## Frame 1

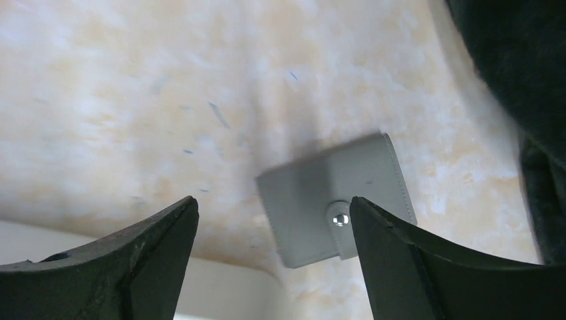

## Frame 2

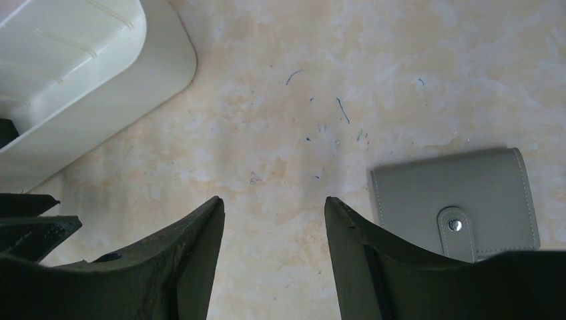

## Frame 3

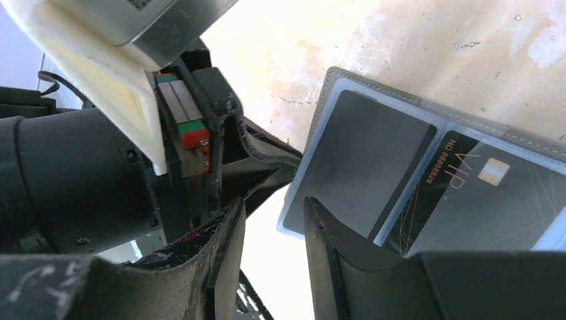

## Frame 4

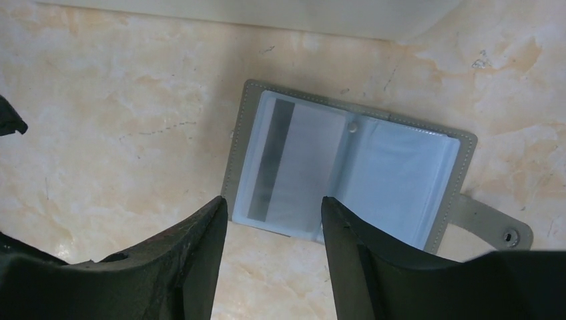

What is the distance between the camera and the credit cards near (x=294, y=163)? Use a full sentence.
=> Along the camera's viewing axis, the credit cards near (x=294, y=163) are 8.2 in out.
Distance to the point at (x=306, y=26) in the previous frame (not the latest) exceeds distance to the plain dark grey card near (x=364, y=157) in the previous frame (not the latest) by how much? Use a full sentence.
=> The additional distance from the camera to the point at (x=306, y=26) in the previous frame (not the latest), beyond the plain dark grey card near (x=364, y=157) in the previous frame (not the latest), is 1.8 in.
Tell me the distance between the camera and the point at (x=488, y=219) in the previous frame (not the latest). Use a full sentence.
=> In camera coordinates, the point at (x=488, y=219) in the previous frame (not the latest) has a depth of 5.3 in.
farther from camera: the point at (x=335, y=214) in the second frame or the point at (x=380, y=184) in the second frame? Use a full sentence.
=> Looking at the point at (x=335, y=214) in the second frame and the point at (x=380, y=184) in the second frame, the one further back is the point at (x=380, y=184) in the second frame.
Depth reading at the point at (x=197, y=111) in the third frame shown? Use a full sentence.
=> Along the camera's viewing axis, the point at (x=197, y=111) in the third frame shown is 3.7 in out.
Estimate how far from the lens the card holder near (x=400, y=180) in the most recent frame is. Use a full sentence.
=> The z-distance from the camera to the card holder near (x=400, y=180) in the most recent frame is 7.8 in.
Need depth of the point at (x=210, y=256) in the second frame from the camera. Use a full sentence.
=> Along the camera's viewing axis, the point at (x=210, y=256) in the second frame is 4.6 in out.
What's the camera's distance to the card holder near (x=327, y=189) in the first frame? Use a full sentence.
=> Looking through the camera, the card holder near (x=327, y=189) in the first frame is about 8.4 in away.
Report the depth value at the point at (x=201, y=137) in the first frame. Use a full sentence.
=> The point at (x=201, y=137) in the first frame appears at a camera distance of 9.2 in.
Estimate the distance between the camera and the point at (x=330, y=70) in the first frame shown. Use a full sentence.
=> The z-distance from the camera to the point at (x=330, y=70) in the first frame shown is 8.8 in.
